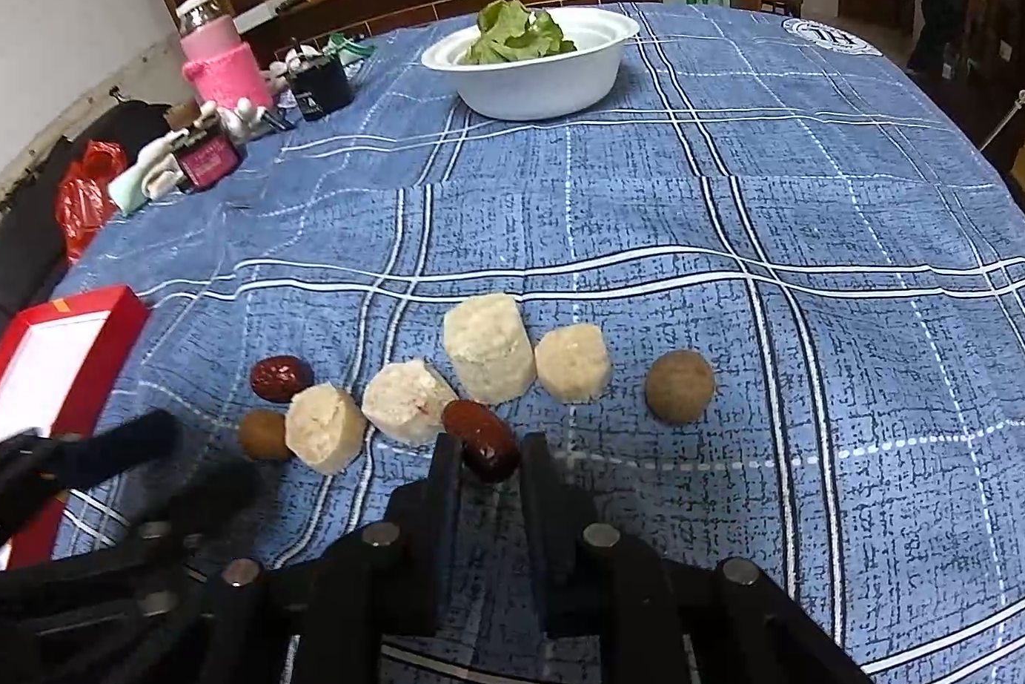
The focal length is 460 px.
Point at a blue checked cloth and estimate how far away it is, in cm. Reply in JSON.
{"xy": [765, 201], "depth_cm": 18.4}
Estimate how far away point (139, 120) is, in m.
1.00
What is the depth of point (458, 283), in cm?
19.3
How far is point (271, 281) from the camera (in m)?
0.21
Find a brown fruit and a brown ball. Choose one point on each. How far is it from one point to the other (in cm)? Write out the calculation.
Brown fruit: pixel (489, 442), depth ~ 12.9 cm
Brown ball: pixel (678, 389), depth ~ 12.5 cm
Gap across the image ~ 5.7 cm
Depth gap = 12.9 - 12.5 = 0.4 cm
Distance = sqrt(gap across the image**2 + depth gap**2) = sqrt(5.7**2 + 0.4**2) = 5.7 cm
